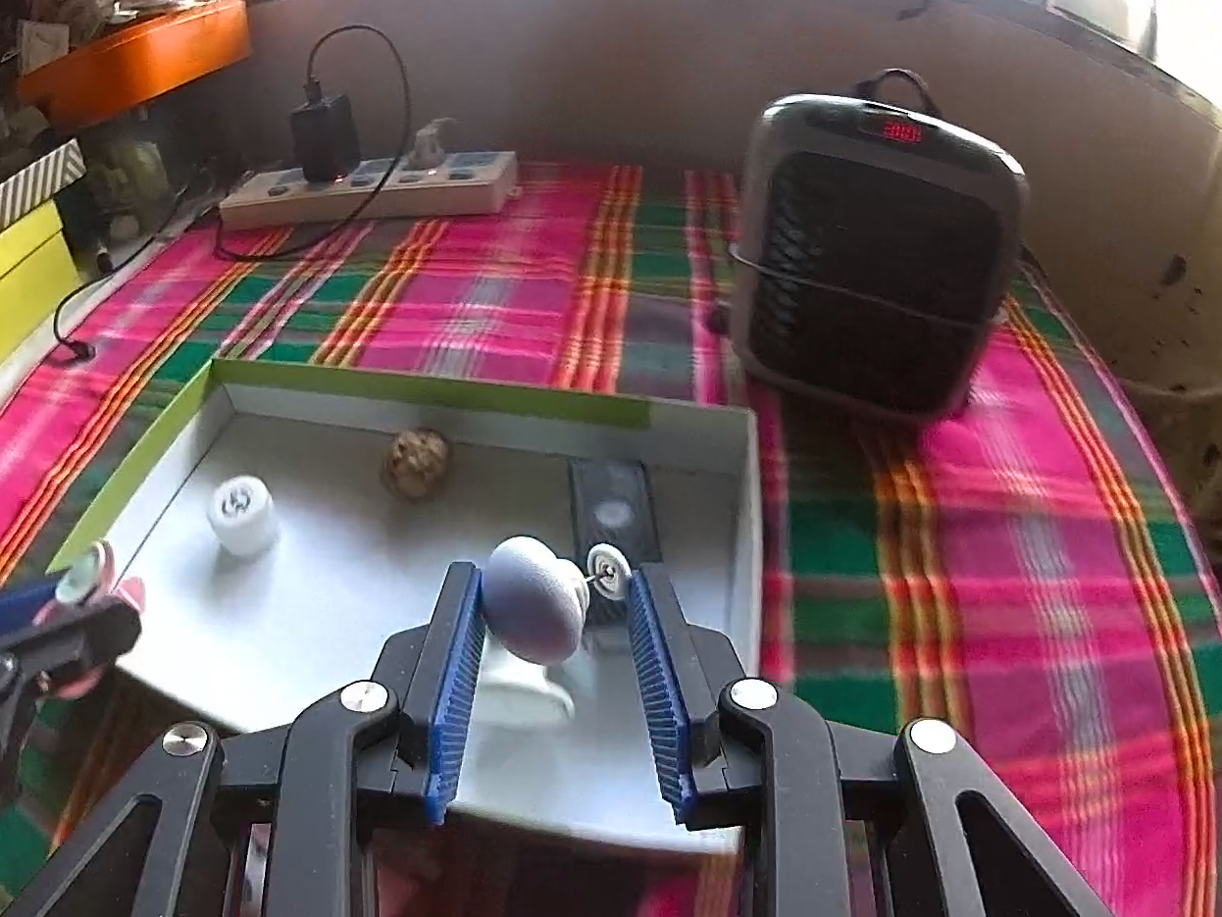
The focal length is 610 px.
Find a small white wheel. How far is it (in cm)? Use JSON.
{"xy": [537, 593], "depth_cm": 10.8}
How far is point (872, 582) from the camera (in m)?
0.19
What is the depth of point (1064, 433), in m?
0.24
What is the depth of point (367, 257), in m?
0.39
